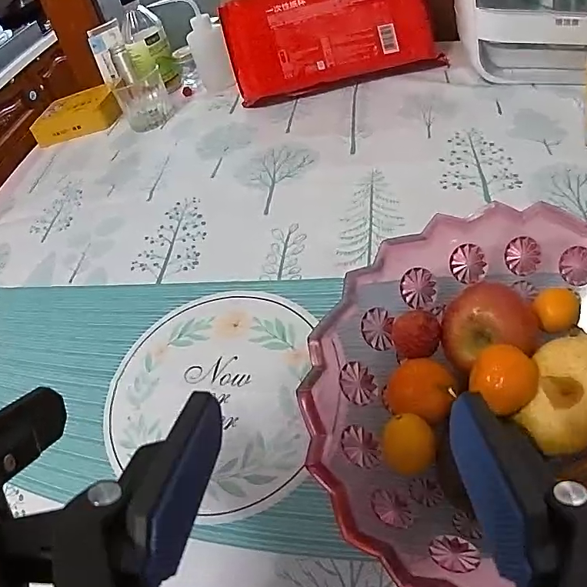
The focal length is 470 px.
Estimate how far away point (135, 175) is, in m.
0.588
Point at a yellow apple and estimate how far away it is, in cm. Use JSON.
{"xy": [575, 405], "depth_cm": 23.4}
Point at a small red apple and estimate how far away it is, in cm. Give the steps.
Pixel: (485, 315)
Edges: (441, 336), (532, 310)
Size in pixels = sqrt((532 - 441)^2 + (336 - 310)^2) = 95 px
Physical size ≈ 6.1 cm
Distance = focal length * physical size / size in pixels = 470 * 6.1 / 95 = 30.2 cm
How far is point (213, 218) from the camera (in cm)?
49.2
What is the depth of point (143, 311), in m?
0.424
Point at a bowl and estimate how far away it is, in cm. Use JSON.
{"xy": [430, 544], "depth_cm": 21.4}
